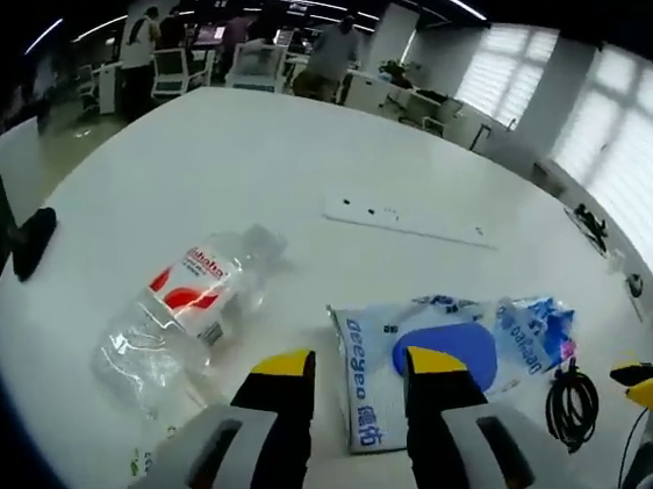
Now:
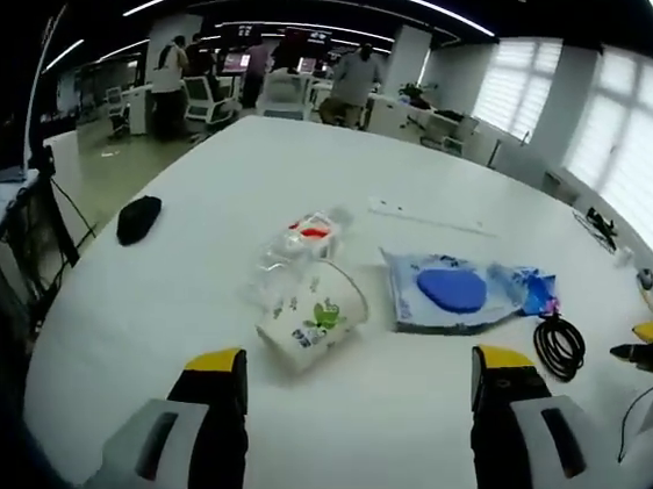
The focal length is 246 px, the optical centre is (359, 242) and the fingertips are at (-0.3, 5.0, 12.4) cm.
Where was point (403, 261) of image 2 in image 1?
[371, 322]
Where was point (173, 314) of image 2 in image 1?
out of view
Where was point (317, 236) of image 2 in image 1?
[195, 306]
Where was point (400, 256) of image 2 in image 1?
[365, 311]
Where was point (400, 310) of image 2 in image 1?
[358, 422]
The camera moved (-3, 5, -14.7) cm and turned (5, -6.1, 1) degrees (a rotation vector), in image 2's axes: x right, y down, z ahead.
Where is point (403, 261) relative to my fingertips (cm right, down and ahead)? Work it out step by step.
Match in image 1: (371, 322)
Lens distortion: small
With the camera's turn undone = (371, 322) rotated by (-5, 6.1, -1) degrees = (400, 347)
Parallax in y = 347 - 261 = 86 px
Pixels from centre = 347 - 242 = 105 px
Depth = (focal length * move down - pixels from centre * move ahead) / parallax = (246 * 5 - 105 * (-14.7)) / 86 = (1230 - (-1543.5)) / 86 = 2773.5 / 86 = 32.2 cm
Right of the camera: about 5.9 cm
Down from the camera: about 2.6 cm
From the fingertips = (right, down, depth) - fingertips = (5.9, 2.6, 32.2) - (-0.3, 5.0, 12.4) = (6.2, -2.4, 19.8) cm
Is that point where the fingertips would close? no
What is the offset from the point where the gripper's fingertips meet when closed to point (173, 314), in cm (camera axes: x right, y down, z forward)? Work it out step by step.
Match in image 1: out of view, so can't triangulate
Depth: about 19.5 cm
Right of the camera: about -19.4 cm
Down from the camera: about 7.6 cm
From the fingertips = (right, down, depth) - fingertips = (-19.4, 7.6, 19.5) - (-0.3, 5.0, 12.4) = (-19.1, 2.6, 7.1) cm
Is that point where the fingertips would close? no
